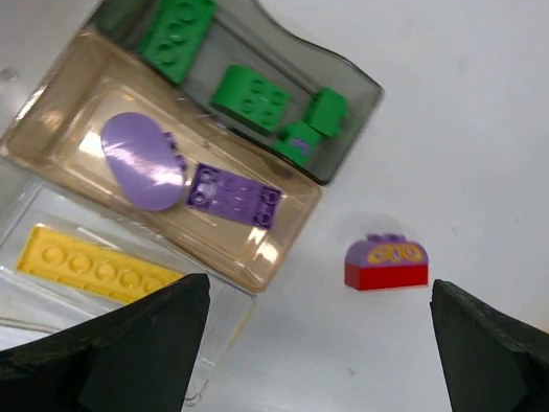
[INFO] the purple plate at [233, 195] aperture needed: 32 millimetres.
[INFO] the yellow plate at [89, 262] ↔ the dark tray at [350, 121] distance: 201 millimetres.
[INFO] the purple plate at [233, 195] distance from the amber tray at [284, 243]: 55 millimetres.
